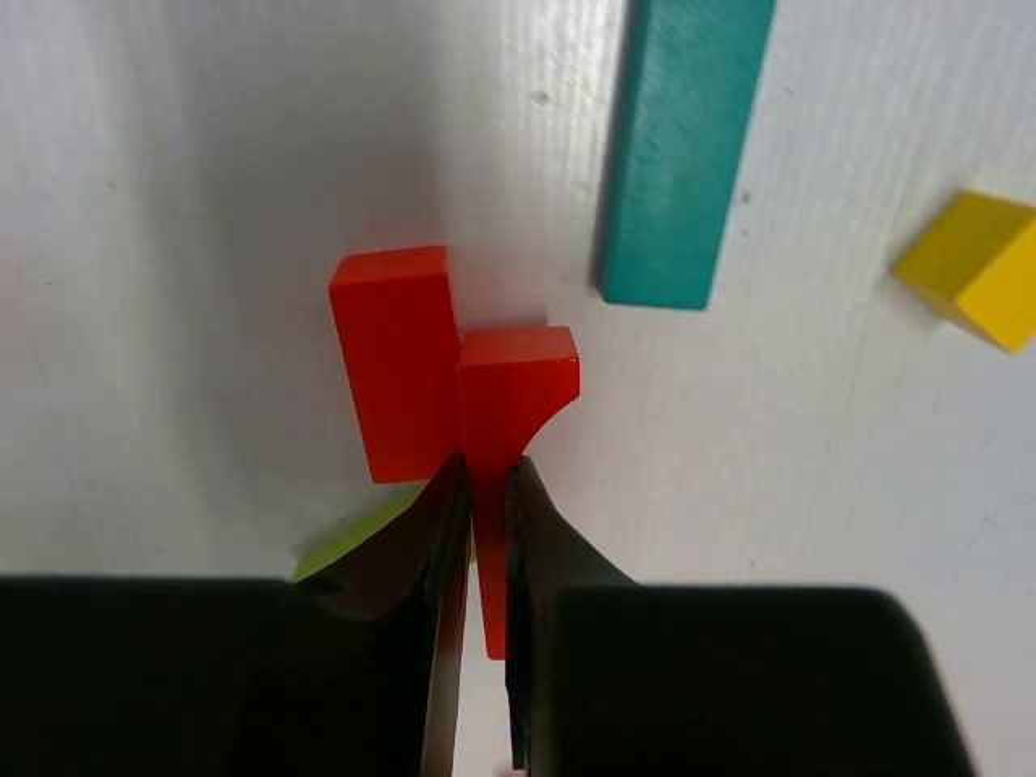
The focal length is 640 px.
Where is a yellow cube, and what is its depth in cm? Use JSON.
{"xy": [968, 266], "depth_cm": 14.3}
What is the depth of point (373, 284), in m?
0.13
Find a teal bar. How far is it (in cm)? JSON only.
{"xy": [692, 49], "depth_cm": 12.4}
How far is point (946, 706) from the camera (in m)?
0.03
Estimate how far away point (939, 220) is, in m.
0.16
